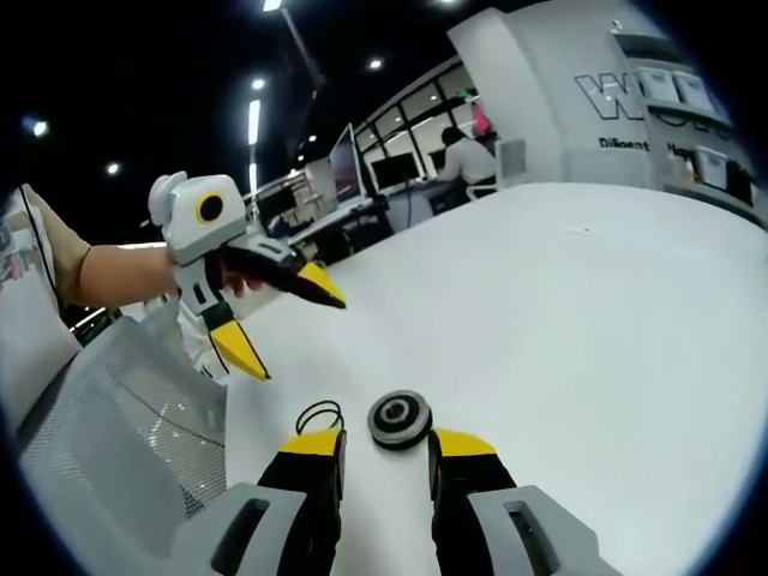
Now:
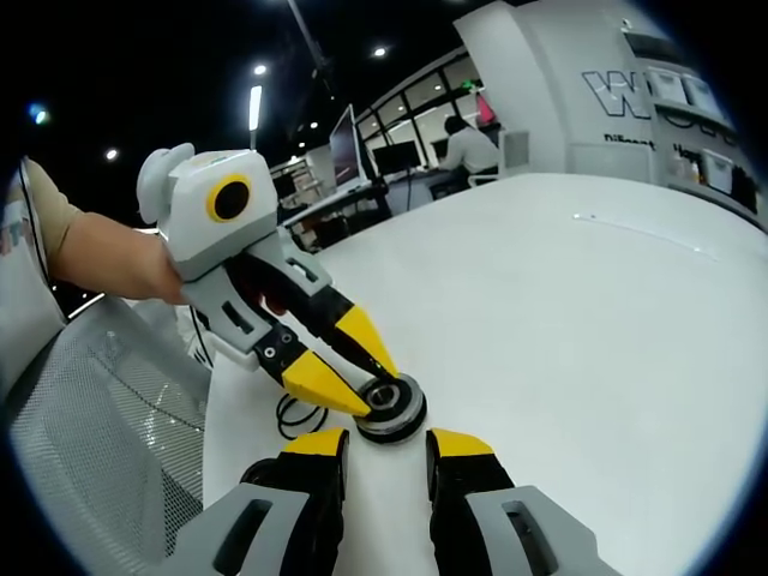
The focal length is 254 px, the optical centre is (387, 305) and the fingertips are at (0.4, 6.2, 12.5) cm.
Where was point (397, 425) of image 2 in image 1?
[406, 435]
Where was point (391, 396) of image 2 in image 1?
[402, 411]
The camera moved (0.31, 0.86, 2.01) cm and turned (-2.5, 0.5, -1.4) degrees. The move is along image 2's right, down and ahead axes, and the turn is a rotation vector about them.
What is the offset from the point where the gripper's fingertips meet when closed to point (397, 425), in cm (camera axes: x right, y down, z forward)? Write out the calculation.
Match in image 1: (406, 435)
Lens distortion: small
With the camera's turn undone = (406, 435) rotated by (2.5, -0.5, 1.4) degrees = (400, 422)
Shift in x = 400 − 397 = 3 px, too small to triangulate
Depth by eye ≈ 12.0 cm
Right of the camera ≈ 0.6 cm
Down from the camera ≈ 6.1 cm
From the fingertips = (right, down, depth) − fingertips = (0.6, 6.1, 12.0) − (0.4, 6.2, 12.5) = (0.2, -0.1, -0.5) cm
Between the fingers? yes
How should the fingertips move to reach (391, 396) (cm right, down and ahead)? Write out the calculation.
Match in image 1: (402, 411)
Lens distortion: small
With the camera's turn undone = (402, 411) rotated by (2.5, -0.5, 1.4) degrees = (397, 398)
Shift in x = 397 − 391 = 6 px, too small to triangulate
Depth by eye ≈ 13.3 cm
Right of the camera ≈ 0.3 cm
Down from the camera ≈ 5.0 cm
From the fingertips = (right, down, depth) − fingertips = (0.3, 5.0, 13.3) − (0.4, 6.2, 12.5) = (-0.1, -1.2, 0.8) cm
Between the fingers? maybe
